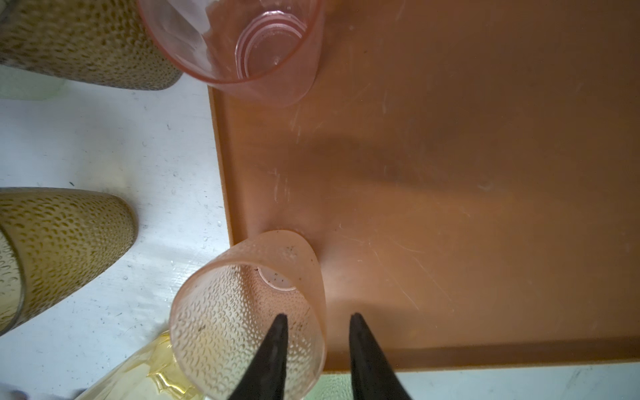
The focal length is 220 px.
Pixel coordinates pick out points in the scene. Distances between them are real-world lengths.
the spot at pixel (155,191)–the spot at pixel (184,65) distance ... 13 cm
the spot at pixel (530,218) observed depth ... 16 cm
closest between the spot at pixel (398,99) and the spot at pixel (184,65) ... the spot at pixel (184,65)
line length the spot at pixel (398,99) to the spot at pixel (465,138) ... 5 cm
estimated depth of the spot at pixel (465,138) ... 16 cm
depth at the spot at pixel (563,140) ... 15 cm
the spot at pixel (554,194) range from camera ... 16 cm
